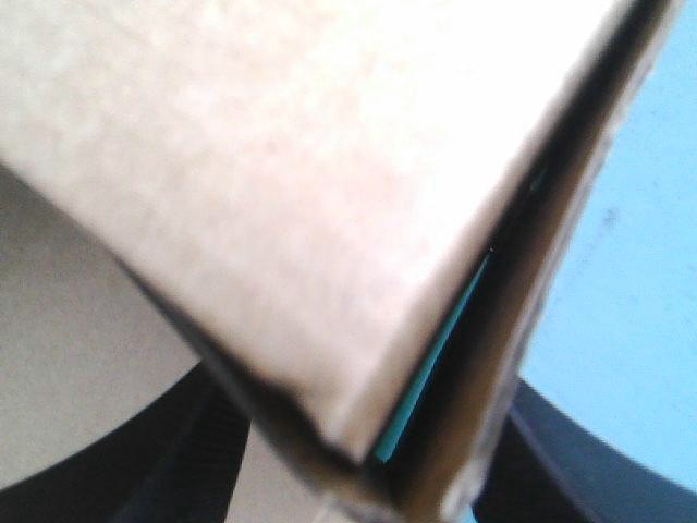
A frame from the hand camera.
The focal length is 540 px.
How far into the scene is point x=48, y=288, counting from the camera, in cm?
25 cm
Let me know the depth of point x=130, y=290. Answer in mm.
247 mm
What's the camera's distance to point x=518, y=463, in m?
0.08 m
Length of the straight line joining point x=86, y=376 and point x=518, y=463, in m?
0.21 m
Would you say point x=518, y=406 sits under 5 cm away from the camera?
Nope
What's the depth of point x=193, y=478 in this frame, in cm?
8 cm
